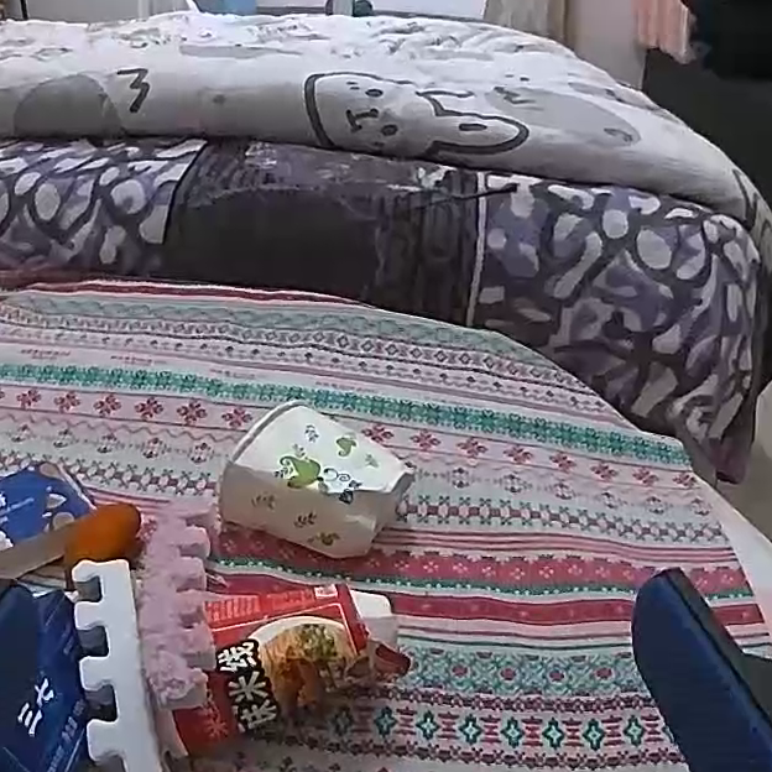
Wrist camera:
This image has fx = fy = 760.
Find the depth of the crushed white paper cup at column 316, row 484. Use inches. 14.6 inches
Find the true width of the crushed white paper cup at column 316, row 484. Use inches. 3.3 inches
